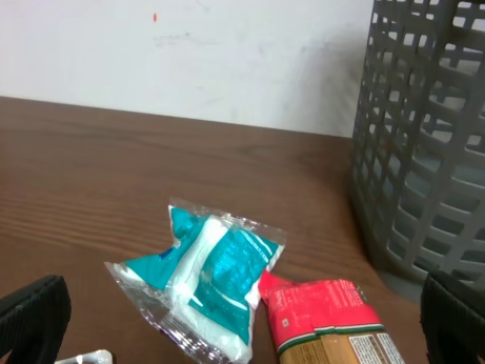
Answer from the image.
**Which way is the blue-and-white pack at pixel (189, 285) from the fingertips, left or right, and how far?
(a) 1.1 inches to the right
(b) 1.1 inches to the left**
(b) 1.1 inches to the left

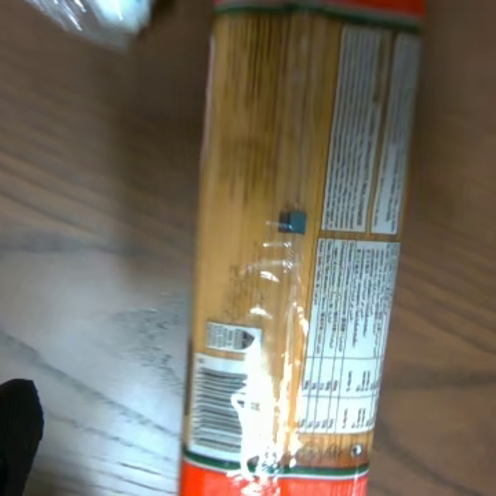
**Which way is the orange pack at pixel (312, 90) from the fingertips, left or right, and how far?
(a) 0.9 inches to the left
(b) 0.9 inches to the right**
(b) 0.9 inches to the right

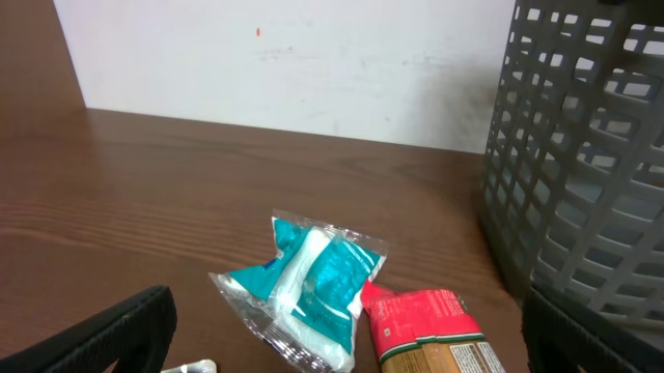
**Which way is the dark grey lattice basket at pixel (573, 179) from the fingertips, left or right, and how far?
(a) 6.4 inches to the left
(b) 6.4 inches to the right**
(b) 6.4 inches to the right

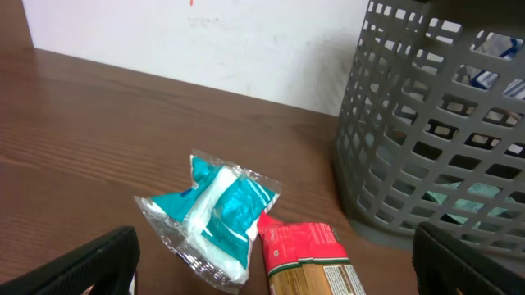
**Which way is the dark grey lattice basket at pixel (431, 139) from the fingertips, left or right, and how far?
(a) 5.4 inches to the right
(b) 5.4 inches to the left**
(a) 5.4 inches to the right

